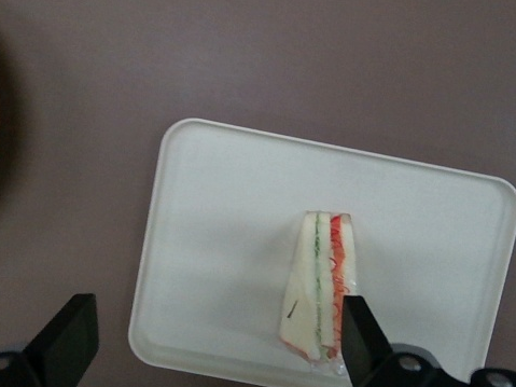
How long is the sandwich, in inches? Just the number.
6
Judging from the image, how far is the sandwich @ (318, 280) from the tray @ (229, 216), in inches? Just the number.
4
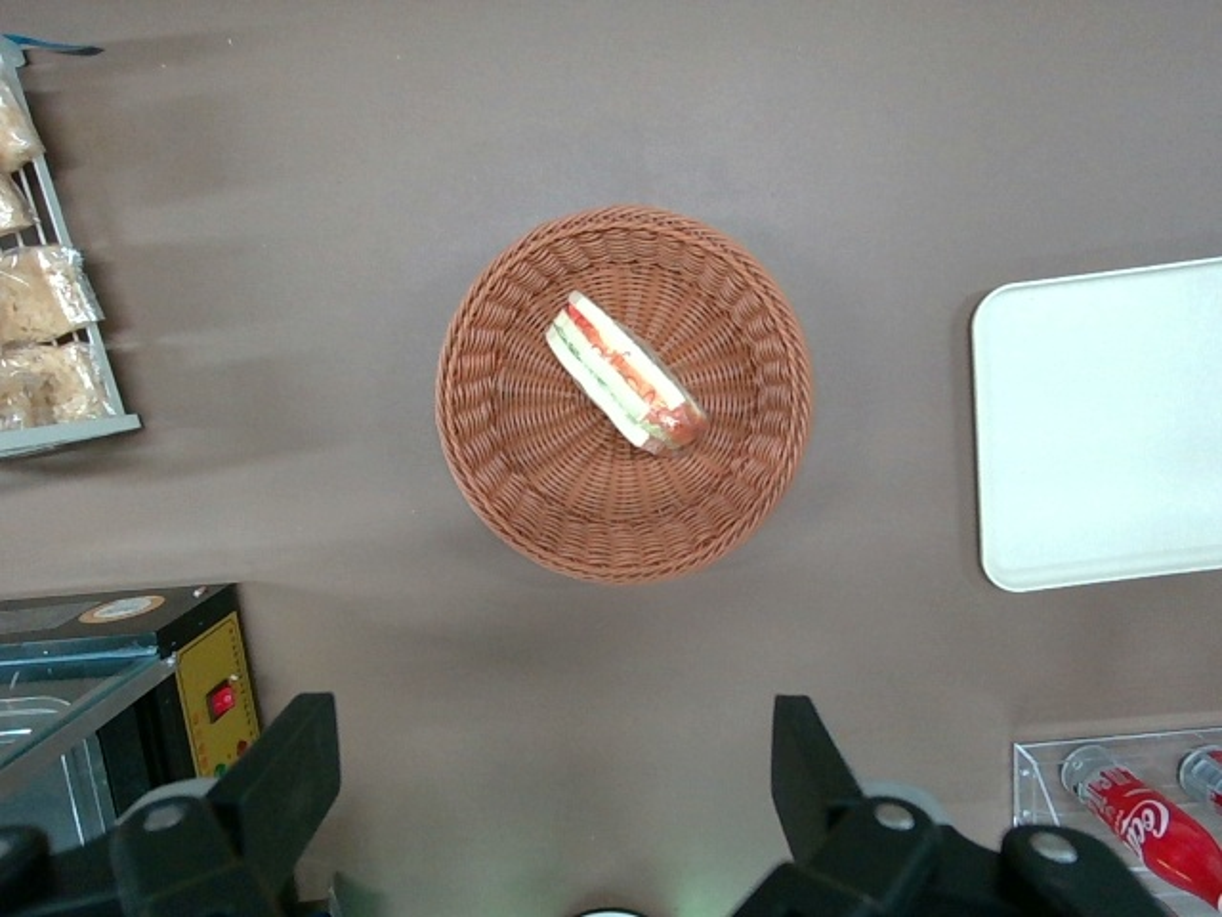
Judging from the image, how far is the basket @ (497, 469) from the sandwich @ (621, 373), in inches? Just the number.
6
